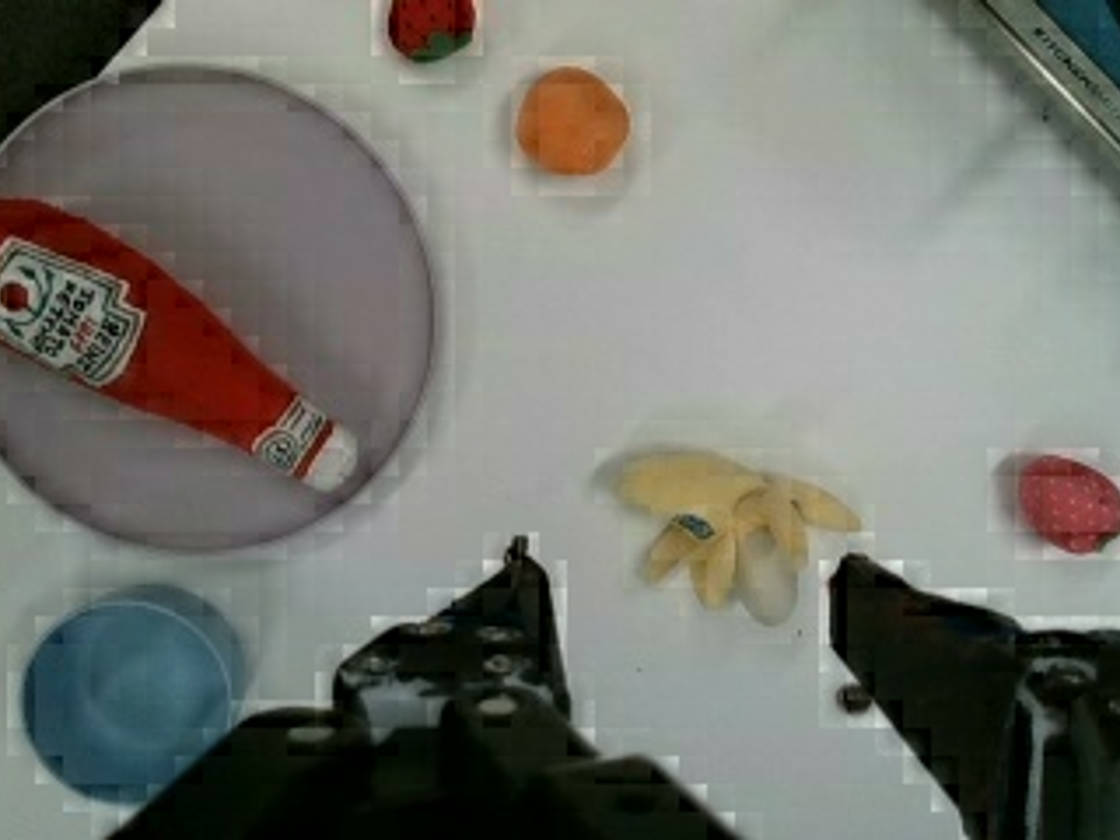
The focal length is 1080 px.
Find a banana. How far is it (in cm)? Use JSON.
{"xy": [719, 509], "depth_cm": 57.8}
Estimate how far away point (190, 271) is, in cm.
57.8
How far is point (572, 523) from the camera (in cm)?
58.1
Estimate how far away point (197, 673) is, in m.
0.575
